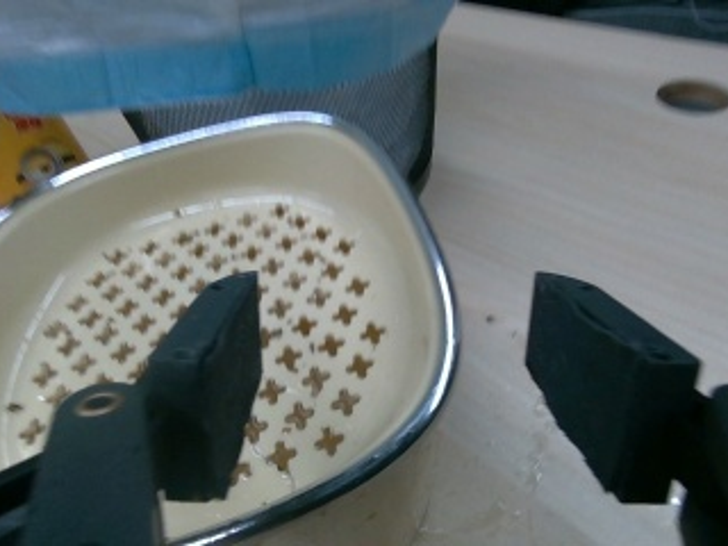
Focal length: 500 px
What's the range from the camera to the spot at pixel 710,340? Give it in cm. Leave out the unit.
24.0
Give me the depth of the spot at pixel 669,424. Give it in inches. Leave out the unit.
2.8
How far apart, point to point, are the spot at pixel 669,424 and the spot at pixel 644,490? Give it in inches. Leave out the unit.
0.5
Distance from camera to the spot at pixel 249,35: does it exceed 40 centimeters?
No.
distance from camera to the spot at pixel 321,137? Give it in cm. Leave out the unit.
17.3
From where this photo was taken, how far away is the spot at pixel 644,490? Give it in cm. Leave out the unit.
7.5
